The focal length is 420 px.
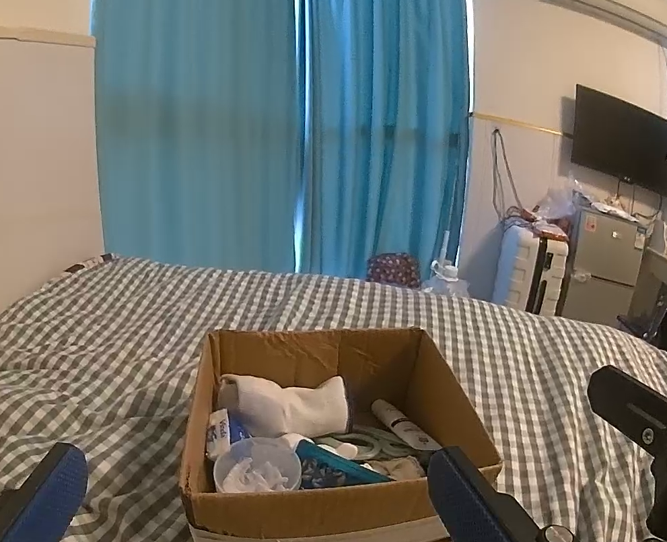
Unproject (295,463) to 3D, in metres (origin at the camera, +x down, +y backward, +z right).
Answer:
(0.131, -0.261, -0.023)

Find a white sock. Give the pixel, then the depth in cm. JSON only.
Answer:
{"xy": [290, 401], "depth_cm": 36.1}

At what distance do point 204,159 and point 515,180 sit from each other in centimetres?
161.5

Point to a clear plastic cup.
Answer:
(256, 465)

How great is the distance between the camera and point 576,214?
174.0 centimetres

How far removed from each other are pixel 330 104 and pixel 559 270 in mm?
1474

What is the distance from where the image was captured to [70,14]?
1.915 ft

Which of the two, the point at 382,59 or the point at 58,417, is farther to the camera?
the point at 382,59

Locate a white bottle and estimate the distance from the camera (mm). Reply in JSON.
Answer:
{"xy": [398, 418], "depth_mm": 384}

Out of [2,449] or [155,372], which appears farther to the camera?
[155,372]

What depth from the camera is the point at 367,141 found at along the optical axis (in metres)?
2.286

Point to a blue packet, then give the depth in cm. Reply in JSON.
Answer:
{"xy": [340, 465], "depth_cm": 29.6}

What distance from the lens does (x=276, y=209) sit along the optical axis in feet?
6.699

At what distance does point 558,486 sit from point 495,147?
205.2 cm

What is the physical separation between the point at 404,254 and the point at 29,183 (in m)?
2.016

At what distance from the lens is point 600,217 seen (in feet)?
5.437

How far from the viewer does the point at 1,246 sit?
516 millimetres

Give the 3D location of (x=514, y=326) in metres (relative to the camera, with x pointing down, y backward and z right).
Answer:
(0.077, -0.609, 0.289)

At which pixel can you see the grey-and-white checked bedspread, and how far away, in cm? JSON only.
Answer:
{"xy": [71, 381], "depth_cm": 40.3}

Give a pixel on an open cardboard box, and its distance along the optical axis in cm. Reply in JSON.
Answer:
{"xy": [455, 408], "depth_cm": 32.7}

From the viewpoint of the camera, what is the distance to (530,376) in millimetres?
505

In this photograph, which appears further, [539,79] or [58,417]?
[539,79]

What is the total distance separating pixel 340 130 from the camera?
2272mm
